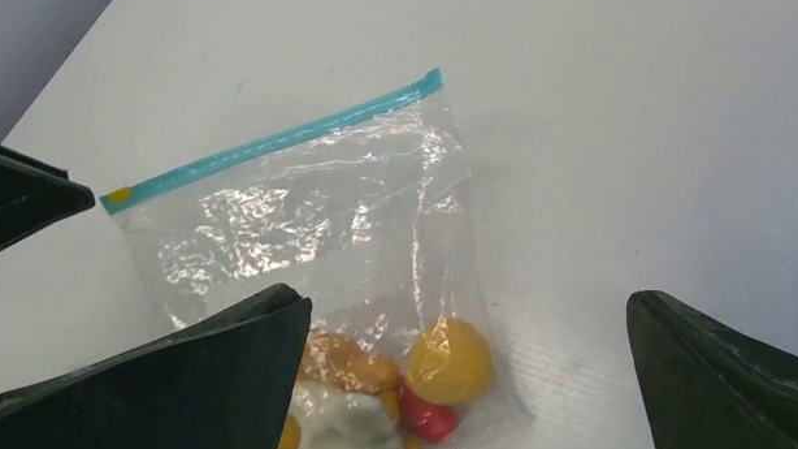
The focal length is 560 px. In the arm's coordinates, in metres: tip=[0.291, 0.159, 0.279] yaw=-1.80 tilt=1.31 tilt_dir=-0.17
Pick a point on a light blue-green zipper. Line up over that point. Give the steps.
Light blue-green zipper: at (125, 197)
Going straight down, the gripper lands at: (556, 413)
Error right in the picture ~ -0.298 m
Error up in the picture ~ 0.144 m
Picture right, in the arm's axes = (cos(yaw), sin(yaw)) = (cos(-1.80), sin(-1.80)) = (-0.227, -0.974)
Picture up, in the arm's axes = (-sin(yaw), cos(yaw)) = (0.974, -0.227)
Move = error right * picture right + error up * picture up = -0.298 * (-0.227, -0.974) + 0.144 * (0.974, -0.227) = (0.208, 0.258) m
Goal = tip + move = (0.291, 0.159) + (0.208, 0.258) = (0.499, 0.417) m
Distance to move = sqrt(0.208**2 + 0.258**2) = 0.331 m
Lined up before moving (within 0.02 m)? 0.331 >= 0.02, so no
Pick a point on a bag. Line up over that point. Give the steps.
Bag: at (324, 210)
Going straight down, the gripper lands at: (556, 413)
Error right in the picture ~ -0.162 m
Error up in the picture ~ 0.144 m
Picture right, in the arm's axes = (cos(yaw), sin(yaw)) = (cos(-1.80), sin(-1.80)) = (-0.227, -0.974)
Picture up, in the arm's axes = (-sin(yaw), cos(yaw)) = (0.974, -0.227)
Move = error right * picture right + error up * picture up = -0.162 * (-0.227, -0.974) + 0.144 * (0.974, -0.227) = (0.177, 0.125) m
Goal = tip + move = (0.291, 0.159) + (0.177, 0.125) = (0.468, 0.284) m
Distance to move = sqrt(0.177**2 + 0.125**2) = 0.217 m
Lined up before moving (within 0.02 m)? 0.217 >= 0.02, so no
